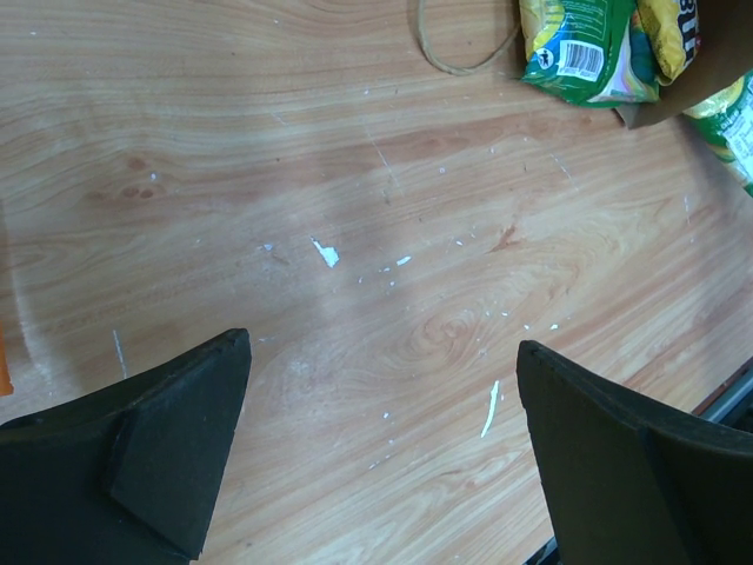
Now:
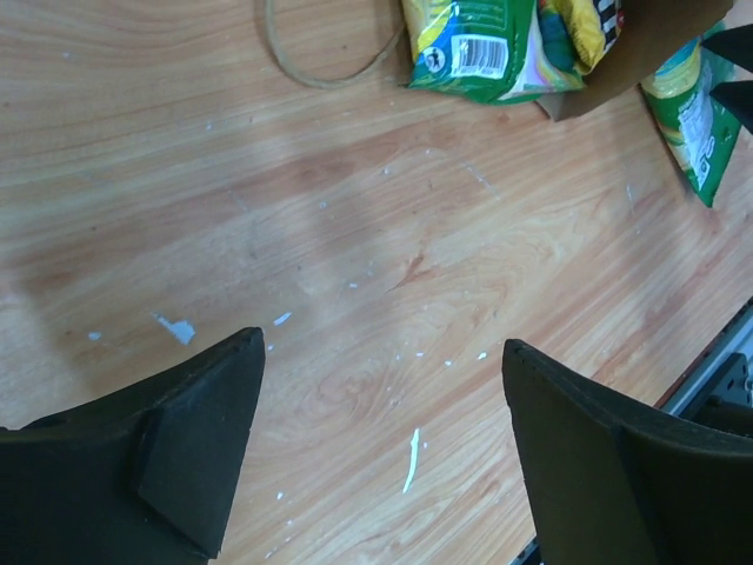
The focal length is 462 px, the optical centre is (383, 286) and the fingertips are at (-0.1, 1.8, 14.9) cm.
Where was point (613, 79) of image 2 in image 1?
[688, 93]
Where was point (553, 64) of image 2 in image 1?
[637, 75]
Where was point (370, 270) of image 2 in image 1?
[472, 232]
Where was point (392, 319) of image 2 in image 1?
[485, 278]
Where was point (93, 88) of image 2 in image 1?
[290, 49]
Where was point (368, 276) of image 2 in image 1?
[471, 237]
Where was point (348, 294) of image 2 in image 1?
[455, 250]
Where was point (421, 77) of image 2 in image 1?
[532, 72]
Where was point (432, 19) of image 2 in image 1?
[547, 24]
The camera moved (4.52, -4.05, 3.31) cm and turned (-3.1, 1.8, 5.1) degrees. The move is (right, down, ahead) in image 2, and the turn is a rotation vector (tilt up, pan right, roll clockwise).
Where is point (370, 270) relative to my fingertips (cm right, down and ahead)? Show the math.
Match in image 1: (472, 232)
Lens distortion: small
Corrected for the turn = (472, 232) rotated by (3.1, -1.8, -5.1) degrees = (451, 200)
Disparity in x = 451 - 370 = 81 px
Pixels from centre = 451 - 383 = 68 px
Depth = (focal length * move right - pixels from centre * move ahead) / disparity = (462 * 4.52 - 68 * 3.31) / 81 = (2088.24 - 225.08) / 81 = 1863.16 / 81 = 23.0 cm
Right of the camera = (x - centre x) * depth / focal length = (370 - 383) * 23.0 / 462 = -0.6 cm
Down from the camera = (y - centre y) * depth / focal length = (270 - 286) * 23.0 / 462 = -0.8 cm
Offset = (right, down, depth) - fingertips = (-0.6, -0.8, 23.0) - (-0.1, 1.8, 14.9) = (-0.5, -2.6, 8.1) cm
Would closing now pinch that exact spot? no
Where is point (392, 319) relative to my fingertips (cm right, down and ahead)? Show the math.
Match in image 1: (485, 278)
Lens distortion: small
Corrected for the turn = (485, 278) rotated by (3.1, -1.8, -5.1) degrees = (468, 245)
Disparity in x = 468 - 392 = 76 px
Pixels from centre = 468 - 383 = 85 px
Depth = (focal length * move right - pixels from centre * move ahead) / disparity = (462 * 4.52 - 85 * 3.31) / 76 = (2088.24 - 281.35) / 76 = 1806.89 / 76 = 23.8 cm
Right of the camera = (x - centre x) * depth / focal length = (392 - 383) * 23.8 / 462 = 0.5 cm
Down from the camera = (y - centre y) * depth / focal length = (319 - 286) * 23.8 / 462 = 1.7 cm
Offset = (right, down, depth) - fingertips = (0.5, 1.7, 23.8) - (-0.1, 1.8, 14.9) = (0.6, -0.1, 8.9) cm
Would closing now pinch that exact spot? no
